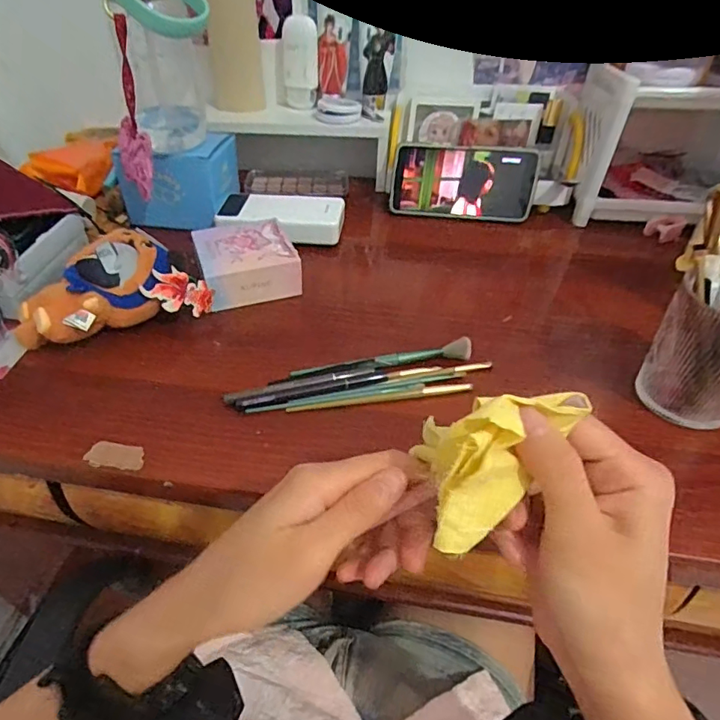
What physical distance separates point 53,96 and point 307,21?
48.2 cm

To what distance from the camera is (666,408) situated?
1.351ft

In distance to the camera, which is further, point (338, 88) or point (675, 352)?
point (338, 88)

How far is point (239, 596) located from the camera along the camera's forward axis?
0.197 metres

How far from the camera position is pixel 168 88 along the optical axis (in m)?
0.533

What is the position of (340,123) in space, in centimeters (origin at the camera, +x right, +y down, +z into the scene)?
(-3.0, -29.8, 66.1)

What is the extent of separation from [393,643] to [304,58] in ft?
2.287

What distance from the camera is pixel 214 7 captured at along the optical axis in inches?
24.59

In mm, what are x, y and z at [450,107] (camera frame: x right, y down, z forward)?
(111, -325, 692)

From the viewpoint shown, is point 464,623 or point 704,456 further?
point 464,623

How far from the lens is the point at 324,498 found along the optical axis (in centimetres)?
21.5

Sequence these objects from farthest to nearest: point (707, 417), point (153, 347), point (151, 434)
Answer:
1. point (153, 347)
2. point (707, 417)
3. point (151, 434)

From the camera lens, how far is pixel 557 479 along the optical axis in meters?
0.193

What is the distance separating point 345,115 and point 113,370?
0.443 meters

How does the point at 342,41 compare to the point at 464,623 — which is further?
the point at 342,41

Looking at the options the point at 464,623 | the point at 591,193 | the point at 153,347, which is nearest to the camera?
the point at 153,347

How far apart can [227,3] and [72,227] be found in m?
0.343

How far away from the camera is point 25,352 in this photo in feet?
1.376

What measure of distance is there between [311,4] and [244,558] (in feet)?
2.215

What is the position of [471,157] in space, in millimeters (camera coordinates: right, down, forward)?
(125, -233, 618)

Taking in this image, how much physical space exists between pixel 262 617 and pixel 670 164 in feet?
2.528

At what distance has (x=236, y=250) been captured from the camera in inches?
19.26

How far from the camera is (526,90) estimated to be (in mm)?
689
